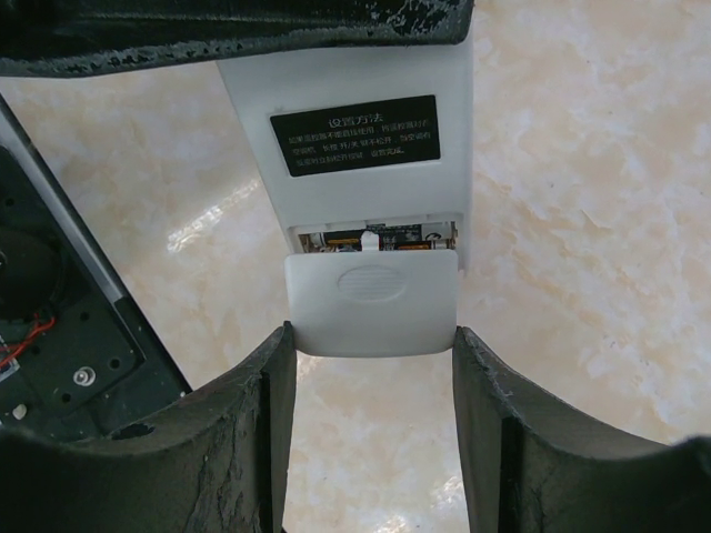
Input: Which has more distance from the camera: the spot at [107, 168] or the spot at [22, 238]?
Output: the spot at [107, 168]
Input: Please tell me the depth of the spot at [481, 239] as seen from the camera. Answer in cm.
Output: approx. 34.5 cm
Input: Say whether the spot at [581, 130] is located less than 22 cm from the camera that shot this. Yes or no?
Output: no
Input: Who's farther from the camera here, the spot at [272, 389] or the spot at [530, 328]?
Output: the spot at [530, 328]
